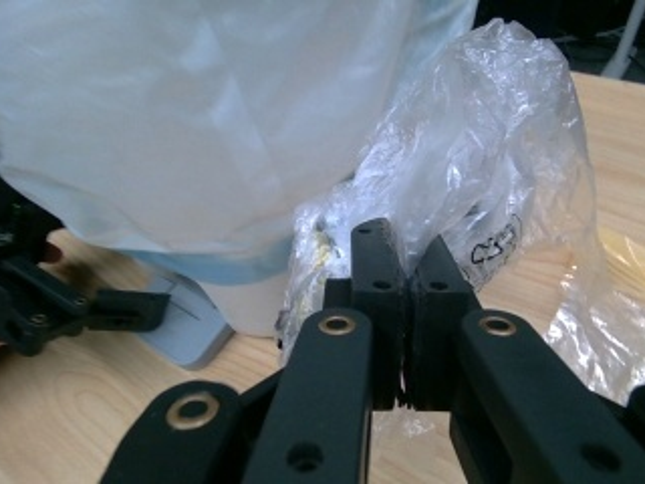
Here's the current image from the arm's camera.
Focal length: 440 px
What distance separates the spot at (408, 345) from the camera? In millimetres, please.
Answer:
87 millimetres.
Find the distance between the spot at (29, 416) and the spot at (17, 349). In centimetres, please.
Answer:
6.9 centimetres.
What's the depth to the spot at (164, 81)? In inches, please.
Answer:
4.8 inches.
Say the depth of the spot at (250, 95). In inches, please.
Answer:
5.2 inches.
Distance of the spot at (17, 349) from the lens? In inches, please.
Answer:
8.4 inches.
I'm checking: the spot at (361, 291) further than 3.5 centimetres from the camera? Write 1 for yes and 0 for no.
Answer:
1
